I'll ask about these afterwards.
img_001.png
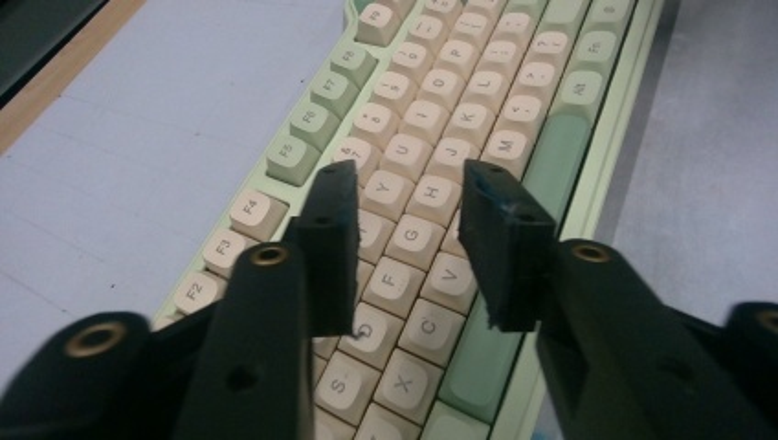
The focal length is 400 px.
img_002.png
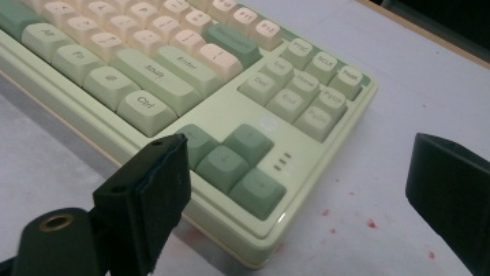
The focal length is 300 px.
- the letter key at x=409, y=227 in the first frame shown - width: 1.6 centimetres
